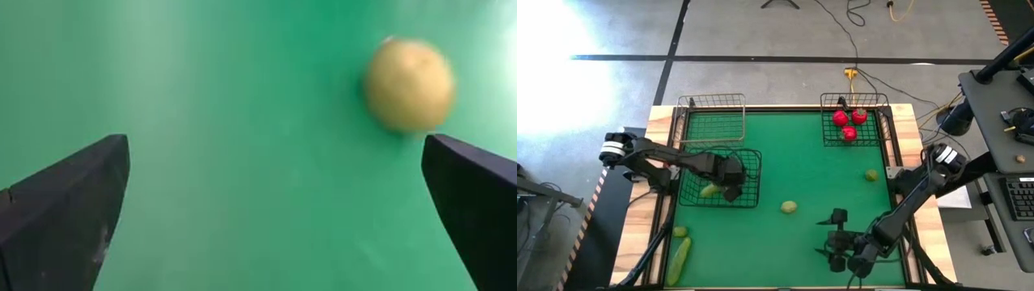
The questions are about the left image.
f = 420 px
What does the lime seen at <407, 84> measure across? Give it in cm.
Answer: 5.2 cm
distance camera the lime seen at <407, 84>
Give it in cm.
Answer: 24.0 cm
